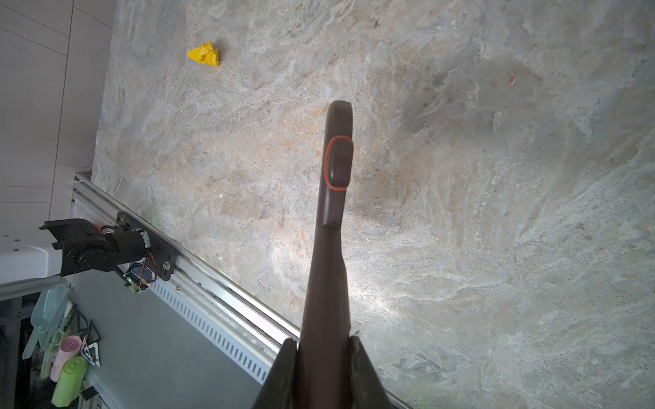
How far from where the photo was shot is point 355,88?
32.4 cm

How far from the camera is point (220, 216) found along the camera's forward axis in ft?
1.420

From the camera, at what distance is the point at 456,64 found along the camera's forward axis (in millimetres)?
277

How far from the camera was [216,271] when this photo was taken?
17.55 inches

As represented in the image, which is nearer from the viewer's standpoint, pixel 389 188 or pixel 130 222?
pixel 389 188

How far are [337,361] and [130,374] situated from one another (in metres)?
0.743

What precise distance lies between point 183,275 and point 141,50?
0.452 meters

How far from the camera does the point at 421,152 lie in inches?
11.69

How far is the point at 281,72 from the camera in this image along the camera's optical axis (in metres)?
0.366

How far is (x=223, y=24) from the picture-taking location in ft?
1.316

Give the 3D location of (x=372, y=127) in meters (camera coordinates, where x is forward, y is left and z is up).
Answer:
(0.319, -0.078, 0.122)

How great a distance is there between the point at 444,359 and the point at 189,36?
2.146 feet

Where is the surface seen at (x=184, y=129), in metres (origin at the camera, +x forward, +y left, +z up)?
(0.453, 0.260, 0.171)

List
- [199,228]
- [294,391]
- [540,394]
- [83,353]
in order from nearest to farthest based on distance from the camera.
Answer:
[294,391] → [540,394] → [199,228] → [83,353]

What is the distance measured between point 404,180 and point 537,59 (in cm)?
17.6

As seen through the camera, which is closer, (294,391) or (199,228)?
(294,391)

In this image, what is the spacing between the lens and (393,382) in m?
0.330

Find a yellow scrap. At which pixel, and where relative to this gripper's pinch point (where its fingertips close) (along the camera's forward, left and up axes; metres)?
[205,53], offset (0.292, 0.185, 0.315)
